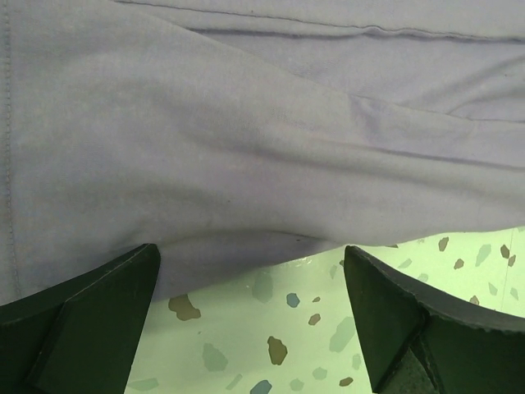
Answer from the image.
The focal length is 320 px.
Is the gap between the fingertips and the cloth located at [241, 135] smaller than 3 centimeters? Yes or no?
No.
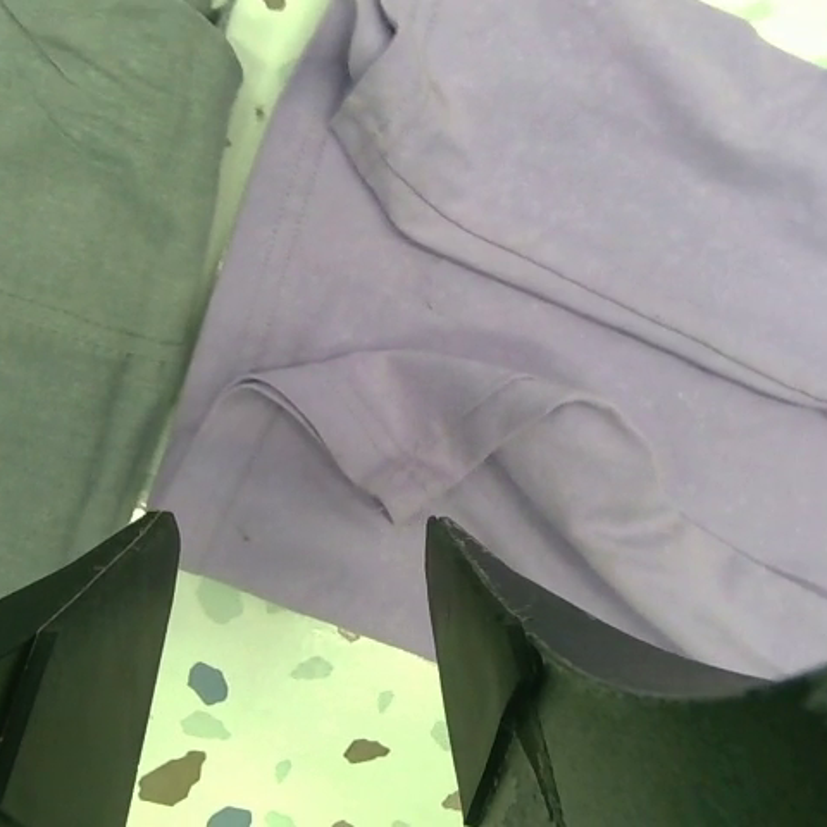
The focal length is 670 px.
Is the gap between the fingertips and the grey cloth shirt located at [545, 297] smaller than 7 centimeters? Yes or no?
No.
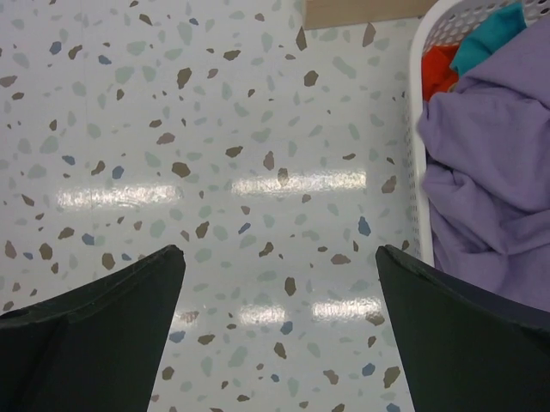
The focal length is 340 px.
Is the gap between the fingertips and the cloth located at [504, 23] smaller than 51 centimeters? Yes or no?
Yes.
